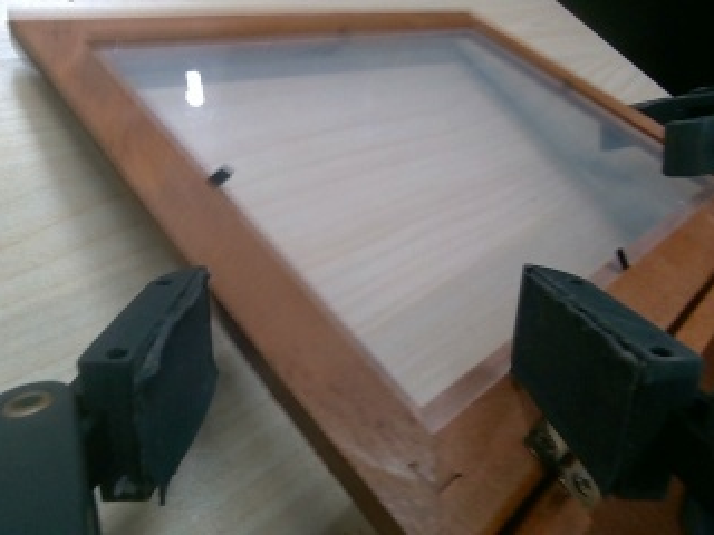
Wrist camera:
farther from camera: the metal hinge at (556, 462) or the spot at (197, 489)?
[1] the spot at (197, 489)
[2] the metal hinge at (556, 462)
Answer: [1] the spot at (197, 489)
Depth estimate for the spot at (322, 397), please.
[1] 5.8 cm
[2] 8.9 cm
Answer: [2] 8.9 cm
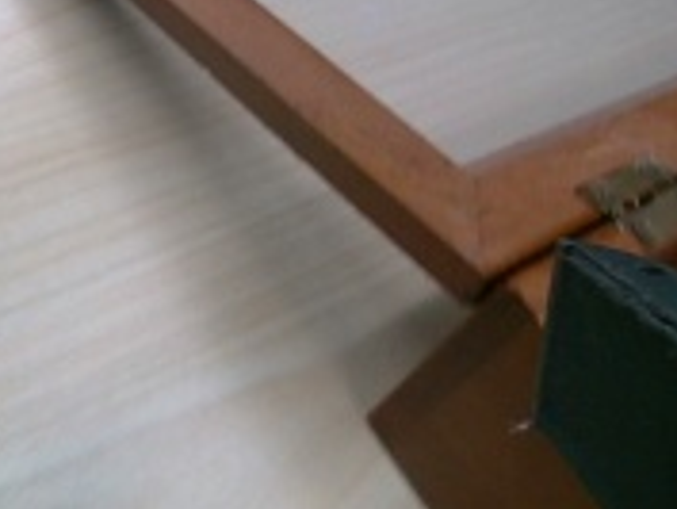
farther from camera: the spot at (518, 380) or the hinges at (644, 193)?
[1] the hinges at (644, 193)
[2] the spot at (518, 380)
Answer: [1] the hinges at (644, 193)
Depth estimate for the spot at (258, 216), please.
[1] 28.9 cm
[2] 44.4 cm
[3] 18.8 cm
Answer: [3] 18.8 cm
